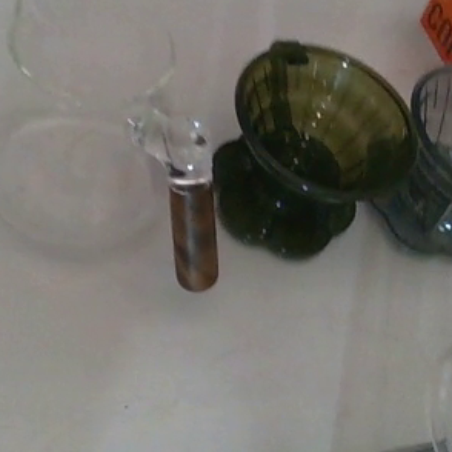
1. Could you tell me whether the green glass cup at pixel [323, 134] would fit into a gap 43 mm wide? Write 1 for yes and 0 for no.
0
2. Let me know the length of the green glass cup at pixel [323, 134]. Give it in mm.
125 mm
